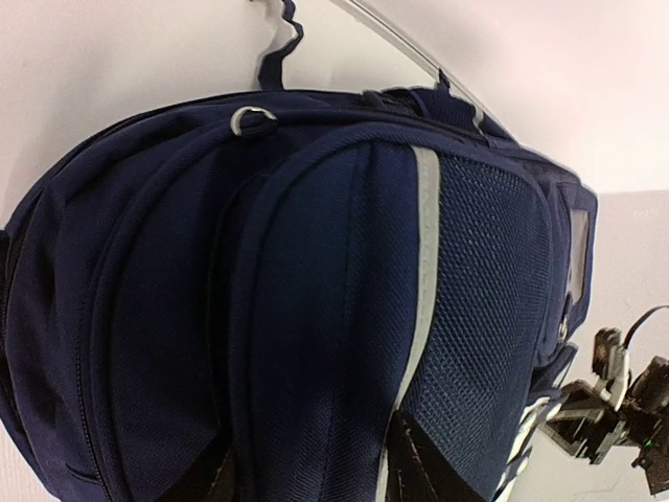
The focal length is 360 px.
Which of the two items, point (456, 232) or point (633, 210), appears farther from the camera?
point (633, 210)

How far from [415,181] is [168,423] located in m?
0.101

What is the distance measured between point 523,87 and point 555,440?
1.472 ft

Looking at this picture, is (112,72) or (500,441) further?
(112,72)

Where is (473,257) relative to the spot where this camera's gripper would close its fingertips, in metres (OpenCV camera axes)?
(0.043, -0.048, 0.005)

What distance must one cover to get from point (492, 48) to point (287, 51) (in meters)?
0.265

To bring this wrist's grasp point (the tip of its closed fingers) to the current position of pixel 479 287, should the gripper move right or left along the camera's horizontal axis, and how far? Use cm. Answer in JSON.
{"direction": "right", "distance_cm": 4.6}

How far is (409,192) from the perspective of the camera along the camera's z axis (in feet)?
0.303

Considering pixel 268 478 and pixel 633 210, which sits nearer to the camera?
pixel 268 478

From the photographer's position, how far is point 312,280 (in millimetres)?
88

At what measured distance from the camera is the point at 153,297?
9.9cm

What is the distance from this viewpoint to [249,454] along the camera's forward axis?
0.077 m

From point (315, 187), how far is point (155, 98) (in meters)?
0.182

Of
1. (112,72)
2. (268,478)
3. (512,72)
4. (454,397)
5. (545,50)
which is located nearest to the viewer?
(268,478)

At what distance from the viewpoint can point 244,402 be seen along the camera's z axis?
81mm

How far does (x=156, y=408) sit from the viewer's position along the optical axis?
92mm

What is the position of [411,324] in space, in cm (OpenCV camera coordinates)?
(2.2, 2.1, 8.9)

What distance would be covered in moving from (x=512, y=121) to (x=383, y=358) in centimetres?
55.2

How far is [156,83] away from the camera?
207 millimetres

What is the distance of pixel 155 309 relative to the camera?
3.86 inches

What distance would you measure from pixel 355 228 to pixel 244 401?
0.052 meters

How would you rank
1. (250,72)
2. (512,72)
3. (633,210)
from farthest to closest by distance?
(633,210)
(512,72)
(250,72)

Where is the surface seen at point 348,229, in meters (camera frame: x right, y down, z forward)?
(0.006, -0.004, 0.091)

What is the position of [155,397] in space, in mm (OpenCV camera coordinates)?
(-52, 46, 92)

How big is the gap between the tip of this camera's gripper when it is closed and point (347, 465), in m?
0.015

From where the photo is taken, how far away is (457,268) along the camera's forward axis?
0.319 feet

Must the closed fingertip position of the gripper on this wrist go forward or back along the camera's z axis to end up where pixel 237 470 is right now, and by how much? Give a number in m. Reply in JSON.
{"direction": "back", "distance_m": 0.022}
